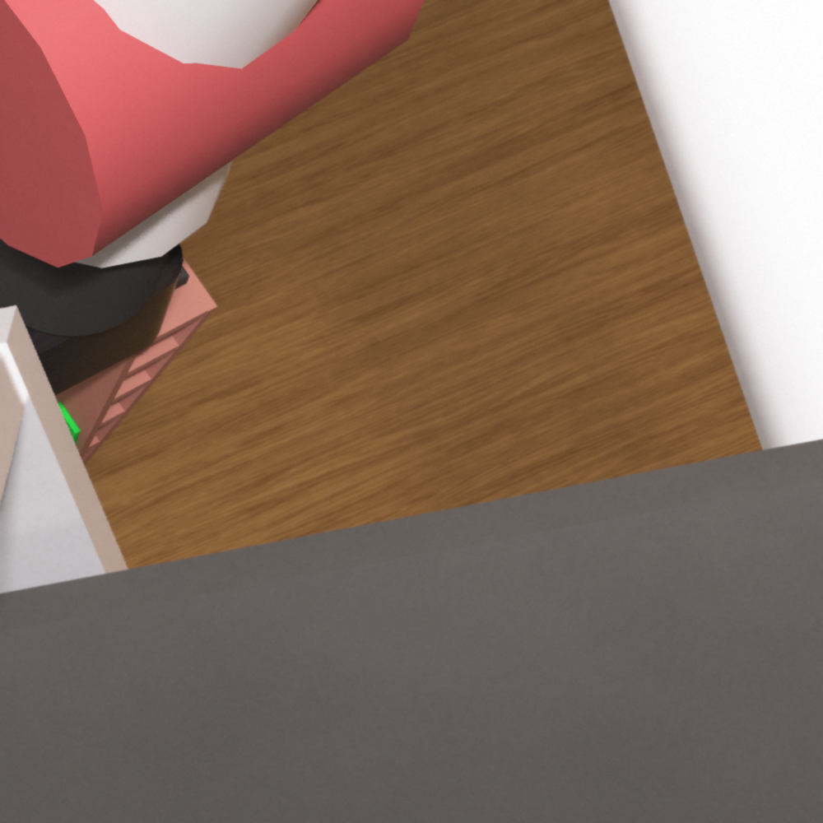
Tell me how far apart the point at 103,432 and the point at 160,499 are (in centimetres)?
149.9

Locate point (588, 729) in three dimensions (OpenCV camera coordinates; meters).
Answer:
(0.023, 0.042, 0.318)

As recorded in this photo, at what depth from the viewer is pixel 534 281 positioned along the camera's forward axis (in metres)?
2.40

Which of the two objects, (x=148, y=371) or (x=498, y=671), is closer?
(x=498, y=671)

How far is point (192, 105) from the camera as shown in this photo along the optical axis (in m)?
0.50

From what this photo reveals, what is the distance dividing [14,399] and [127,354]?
0.38m

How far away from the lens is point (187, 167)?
50.9 cm

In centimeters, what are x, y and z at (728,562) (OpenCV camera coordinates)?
(3.9, 1.9, 30.1)

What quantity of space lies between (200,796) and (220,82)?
0.21 metres

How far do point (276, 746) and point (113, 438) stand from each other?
2062 mm

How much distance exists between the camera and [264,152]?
9.028 ft

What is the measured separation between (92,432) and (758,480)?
1.583ft

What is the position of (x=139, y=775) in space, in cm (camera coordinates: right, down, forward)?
(-3.7, 4.9, 32.5)

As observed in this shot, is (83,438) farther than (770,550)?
Yes

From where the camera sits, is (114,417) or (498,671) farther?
(114,417)

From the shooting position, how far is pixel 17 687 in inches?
12.43

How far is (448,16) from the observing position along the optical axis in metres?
2.91

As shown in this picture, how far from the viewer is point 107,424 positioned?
2.522 ft

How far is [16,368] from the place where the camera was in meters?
0.30

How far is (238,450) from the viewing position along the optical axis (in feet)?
7.53
